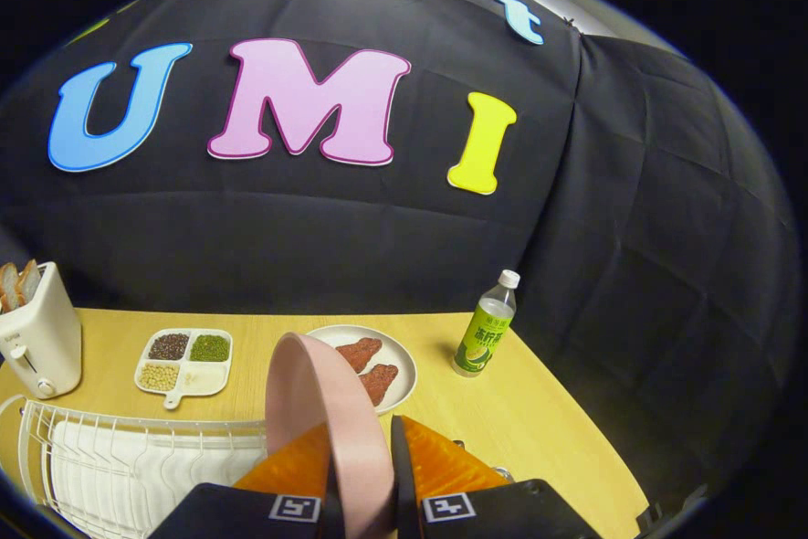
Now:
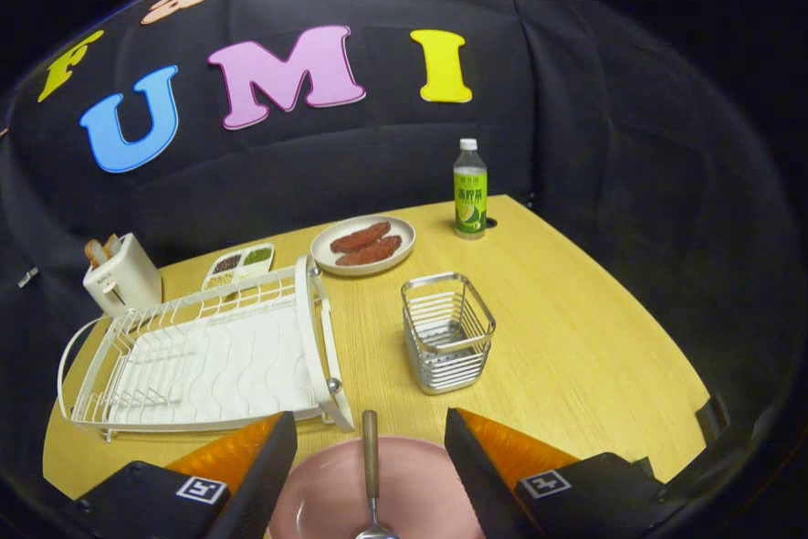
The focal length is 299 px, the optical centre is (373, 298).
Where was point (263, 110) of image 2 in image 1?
[263, 144]
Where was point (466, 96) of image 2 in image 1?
[490, 188]
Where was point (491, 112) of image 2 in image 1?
[503, 211]
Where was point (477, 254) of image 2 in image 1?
[475, 398]
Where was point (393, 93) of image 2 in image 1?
[419, 165]
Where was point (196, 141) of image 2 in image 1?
[167, 159]
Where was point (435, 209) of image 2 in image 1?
[424, 324]
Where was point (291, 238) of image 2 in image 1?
[254, 330]
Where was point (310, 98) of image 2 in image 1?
[327, 145]
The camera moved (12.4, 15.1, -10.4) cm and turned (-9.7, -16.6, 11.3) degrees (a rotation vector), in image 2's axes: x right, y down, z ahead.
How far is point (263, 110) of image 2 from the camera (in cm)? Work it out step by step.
Match in image 1: (263, 144)
Lens distortion: too large to triangulate
Depth ~ 51.1 cm
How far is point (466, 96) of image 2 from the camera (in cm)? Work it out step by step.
Match in image 1: (490, 188)
Lens distortion: too large to triangulate
Depth ~ 58.5 cm
